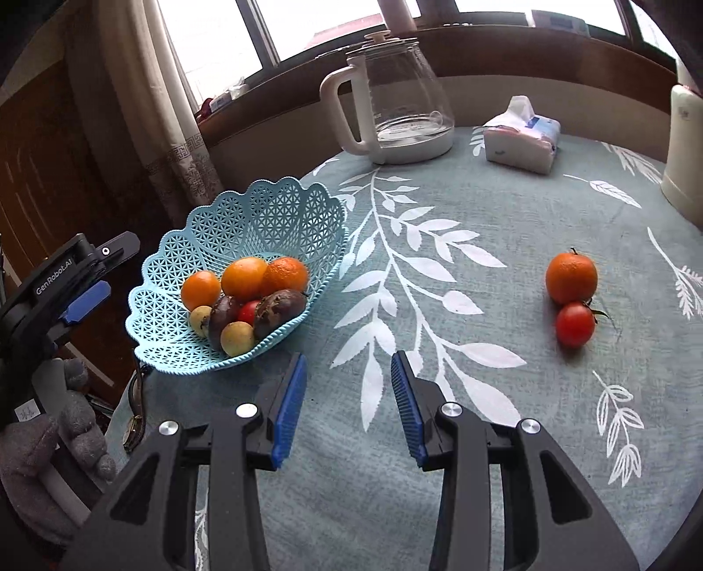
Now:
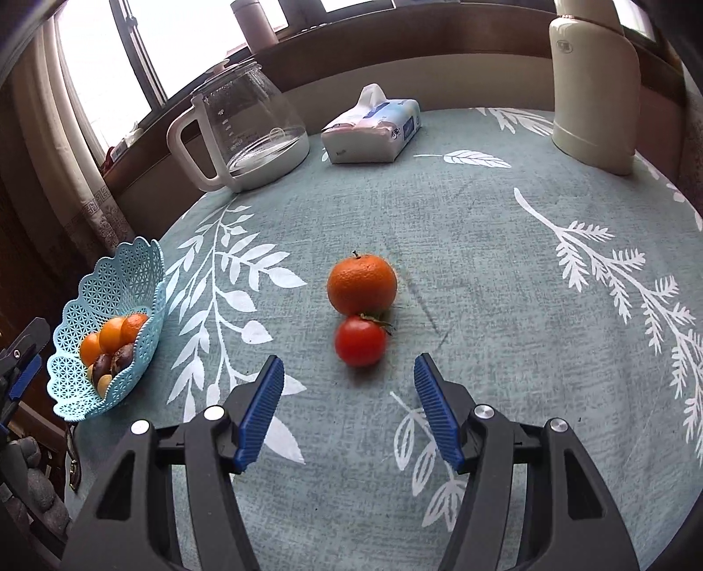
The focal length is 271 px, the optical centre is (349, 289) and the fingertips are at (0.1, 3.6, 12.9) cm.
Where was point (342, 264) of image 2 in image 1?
[563, 256]
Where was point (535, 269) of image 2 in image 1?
[665, 295]
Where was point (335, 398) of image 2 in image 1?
[551, 373]
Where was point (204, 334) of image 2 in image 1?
[387, 295]
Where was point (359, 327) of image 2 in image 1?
[584, 313]
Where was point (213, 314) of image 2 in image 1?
[395, 276]
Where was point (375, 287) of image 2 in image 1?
[590, 281]
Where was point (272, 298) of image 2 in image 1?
[473, 273]
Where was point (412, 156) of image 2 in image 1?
[562, 175]
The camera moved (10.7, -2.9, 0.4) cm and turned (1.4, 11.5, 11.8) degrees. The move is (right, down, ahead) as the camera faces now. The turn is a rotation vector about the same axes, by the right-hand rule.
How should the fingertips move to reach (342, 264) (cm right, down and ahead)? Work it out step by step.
Same point in image 1: (563, 256)
Lens distortion: too large to triangulate
Depth by eye: about 15.1 cm
Right of the camera = (x - centre x) * depth / focal length = (342 - 349) * 15.1 / 271 = -0.4 cm
Down from the camera = (y - centre y) * depth / focal length = (264 - 289) * 15.1 / 271 = -1.4 cm
From the fingertips = (right, down, depth) - fingertips = (-0.4, -1.4, 15.1) - (0.1, 3.6, 12.9) = (-0.5, -5.0, 2.2) cm
Would the fingertips close on that exact spot? no
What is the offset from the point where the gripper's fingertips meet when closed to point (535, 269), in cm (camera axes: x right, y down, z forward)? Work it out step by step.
Same point in image 1: (665, 295)
Lens distortion: too large to triangulate
Depth by eye: about 14.2 cm
Right of the camera: about 11.8 cm
Down from the camera: about -1.3 cm
From the fingertips = (right, down, depth) - fingertips = (11.8, -1.3, 14.2) - (0.1, 3.6, 12.9) = (11.7, -4.9, 1.3) cm
Would the fingertips close on that exact spot? no
